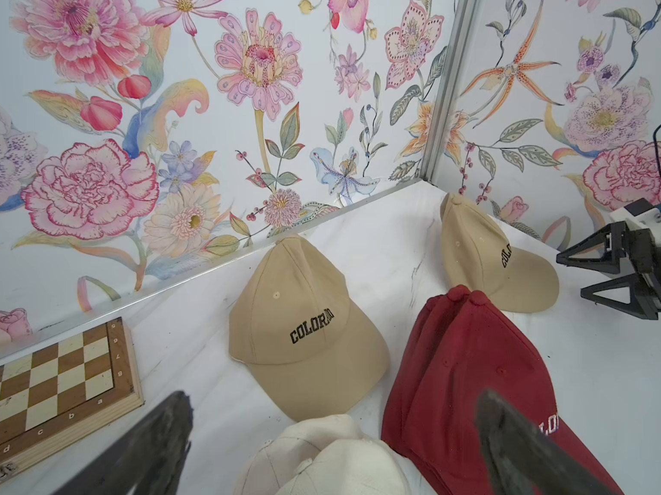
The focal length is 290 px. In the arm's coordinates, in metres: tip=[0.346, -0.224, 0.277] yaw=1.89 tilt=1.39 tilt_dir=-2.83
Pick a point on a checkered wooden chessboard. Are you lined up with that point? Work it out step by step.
Checkered wooden chessboard: pixel (24, 394)
Going straight down, the gripper lands: below the image
Error right in the image ≈ -0.329 m
Error up in the image ≈ 0.116 m
Image right, in the arm's axes = (cos(yaw), sin(yaw)) = (cos(1.89), sin(1.89)) = (-0.314, 0.949)
Image up, in the arm's axes = (-sin(yaw), cos(yaw)) = (-0.949, -0.314)
Move = error right * image right + error up * image up = -0.329 * (-0.314, 0.949) + 0.116 * (-0.949, -0.314) = (-0.007, -0.349) m
New position = tip + move = (0.346, -0.224) + (-0.007, -0.349) = (0.339, -0.573) m
Distance to move = sqrt((-0.007)^2 + (-0.349)^2) = 0.349 m
Lined up (within 0.02 m)? 0.349 >= 0.02, so no
